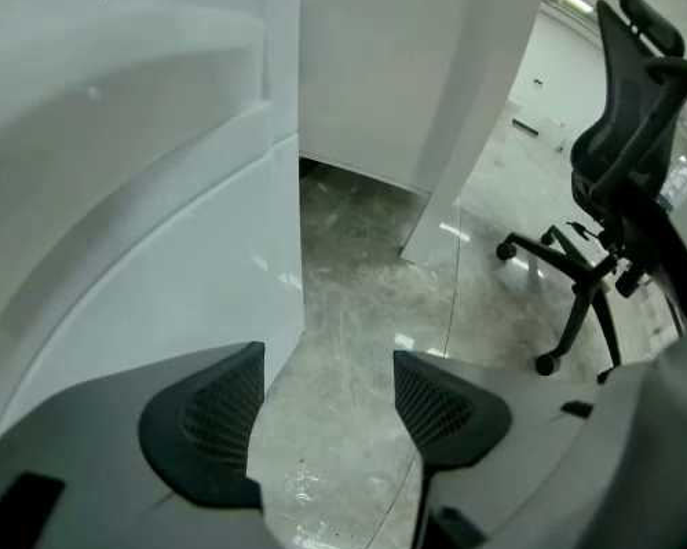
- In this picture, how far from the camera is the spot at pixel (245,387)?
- 0.076 m
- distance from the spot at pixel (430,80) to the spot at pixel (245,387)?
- 0.470 m
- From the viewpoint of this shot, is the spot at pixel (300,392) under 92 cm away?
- yes
